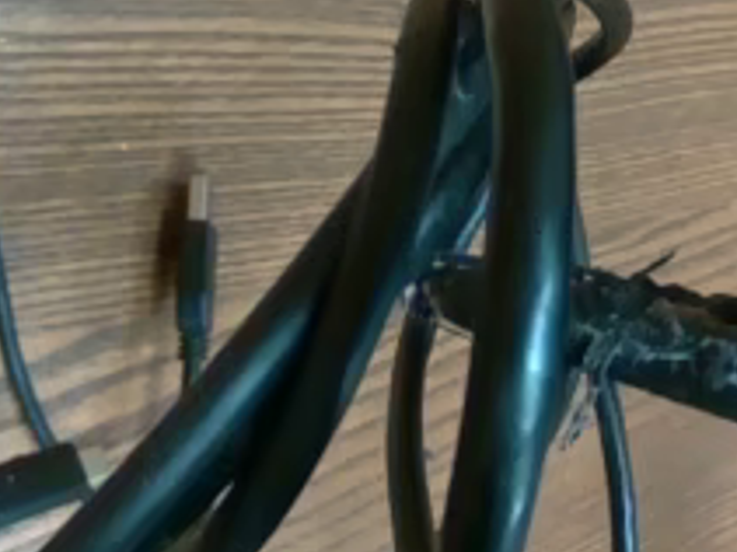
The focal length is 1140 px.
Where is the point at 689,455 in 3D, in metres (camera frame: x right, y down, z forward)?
(0.136, 0.076, 0.474)

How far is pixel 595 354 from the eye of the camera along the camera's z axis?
9.6cm

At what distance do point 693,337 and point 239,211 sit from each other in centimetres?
23.4

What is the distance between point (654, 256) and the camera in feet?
1.44

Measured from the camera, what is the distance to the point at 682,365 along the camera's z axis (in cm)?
9.5

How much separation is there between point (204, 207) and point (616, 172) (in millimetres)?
174

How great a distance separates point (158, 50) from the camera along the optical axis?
11.62 inches

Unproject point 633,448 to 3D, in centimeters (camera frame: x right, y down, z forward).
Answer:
(10.6, 6.8, 44.9)

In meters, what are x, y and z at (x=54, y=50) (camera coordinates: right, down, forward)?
(-0.075, -0.055, 0.279)

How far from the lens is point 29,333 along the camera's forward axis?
28.7 cm

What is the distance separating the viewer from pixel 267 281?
0.33 meters

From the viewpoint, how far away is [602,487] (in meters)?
0.44

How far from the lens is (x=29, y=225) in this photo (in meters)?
0.28

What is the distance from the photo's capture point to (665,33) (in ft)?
1.38
